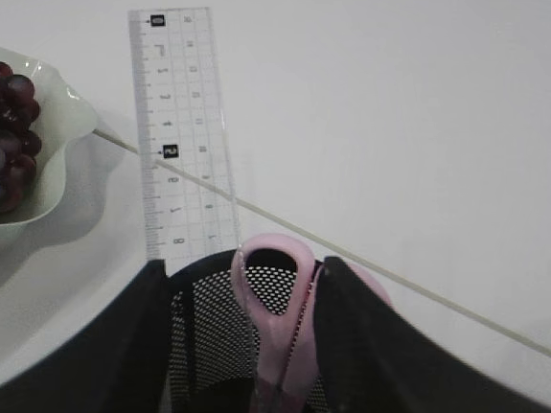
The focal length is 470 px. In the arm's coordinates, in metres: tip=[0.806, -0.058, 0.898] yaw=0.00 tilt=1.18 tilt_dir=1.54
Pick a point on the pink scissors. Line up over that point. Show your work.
Pink scissors: pixel (273, 345)
Where the gripper would land: (221, 400)
Error right in the image ≈ 0.014 m
Error up in the image ≈ 0.001 m
Image right, in the arm's axes = (cos(yaw), sin(yaw)) = (cos(0.00), sin(0.00)) = (1.000, 0.000)
Image up, in the arm's axes = (-sin(yaw), cos(yaw)) = (0.000, 1.000)
Move = error right * image right + error up * image up = 0.014 * (1.000, 0.000) + 0.001 * (0.000, 1.000) = (0.014, 0.001) m
Target = tip + move = (0.806, -0.058) + (0.014, 0.001) = (0.820, -0.057) m
Length of the move = sqrt(0.014^2 + 0.001^2) = 0.014 m
Lined up to begin with (within 0.02 m)? 0.014 < 0.02, so yes
